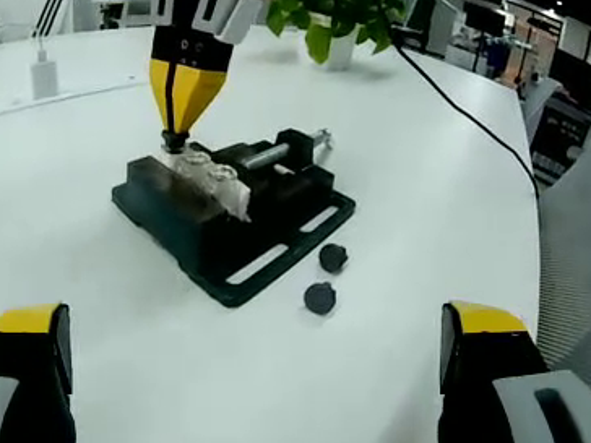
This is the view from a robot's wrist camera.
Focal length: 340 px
Q1. Depth to the point at (223, 372), please. Answer in cm. No need to be exact. Use a full sentence.
A1. The distance from the camera to the point at (223, 372) is 15cm.

Q2. Depth to the point at (52, 120), please. Answer in cm. No need to be exact. Use a full sentence.
A2. The distance from the camera to the point at (52, 120) is 31cm.

Q3. Depth to the point at (153, 317), please. Answer in cm. No need to be exact. Use a full sentence.
A3. The distance from the camera to the point at (153, 317) is 17cm.

Q4. Depth to the point at (450, 341), please. Answer in cm. No need to be exact. Use a full sentence.
A4. The distance from the camera to the point at (450, 341) is 11cm.

Q5. Depth to the point at (195, 185), please. Answer in cm. No need to be exact. Use a full sentence.
A5. The distance from the camera to the point at (195, 185) is 20cm.

